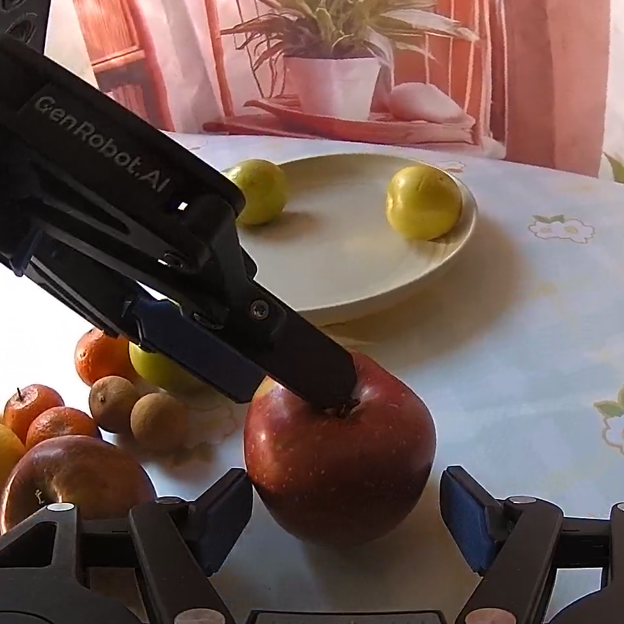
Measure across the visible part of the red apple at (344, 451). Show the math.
Real size: about 5.1 cm
Edge pixels: (252, 481), (433, 424)
Size in pixels = sqrt((433 - 252)^2 + (481 - 424)^2) = 190 px
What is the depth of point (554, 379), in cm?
21.5
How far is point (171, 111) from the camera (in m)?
0.705
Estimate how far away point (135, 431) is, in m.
0.202
